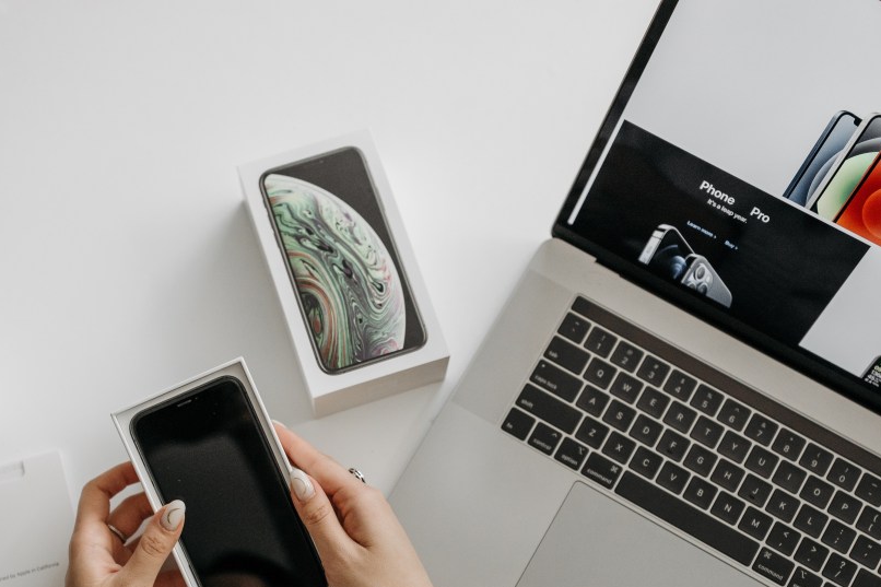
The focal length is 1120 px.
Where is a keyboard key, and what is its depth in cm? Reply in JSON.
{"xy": [688, 519], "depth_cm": 67.6}
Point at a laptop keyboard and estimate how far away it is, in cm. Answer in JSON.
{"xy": [738, 471], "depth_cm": 68.4}
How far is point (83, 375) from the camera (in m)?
0.684
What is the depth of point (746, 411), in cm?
69.0
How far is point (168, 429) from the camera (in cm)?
62.5
